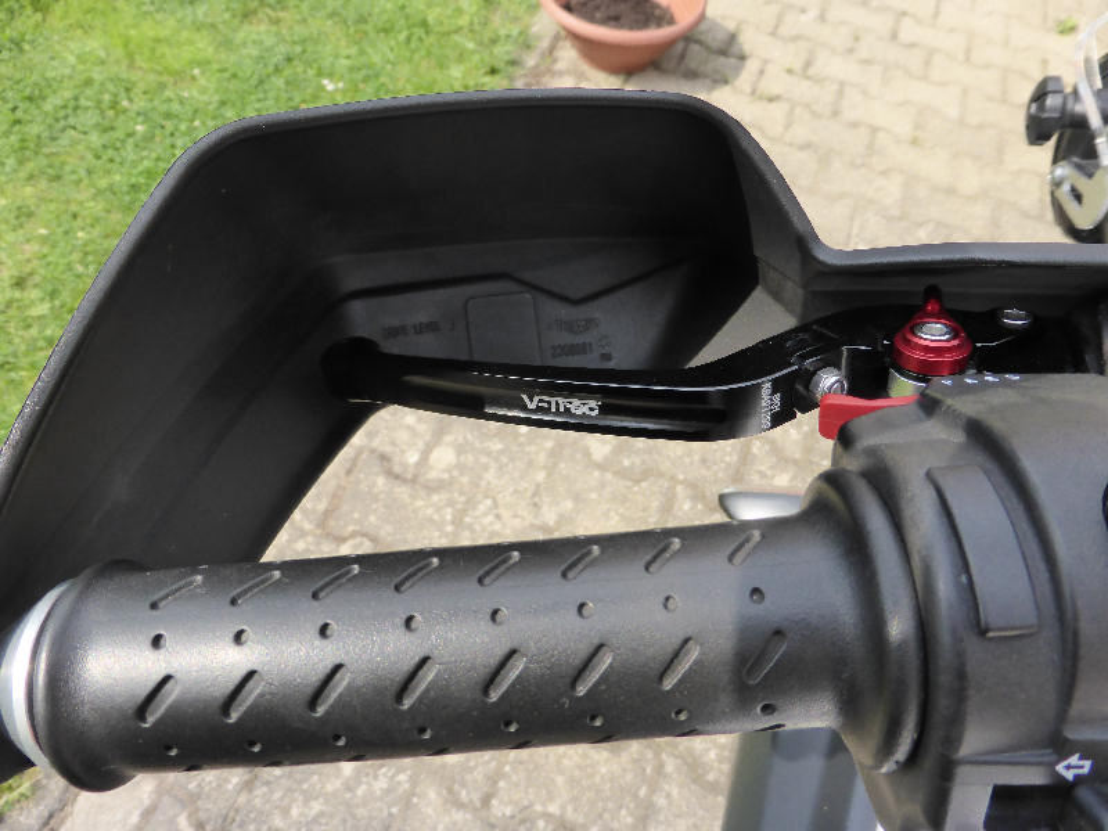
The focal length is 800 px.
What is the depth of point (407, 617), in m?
0.111
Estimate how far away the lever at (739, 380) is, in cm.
20.1
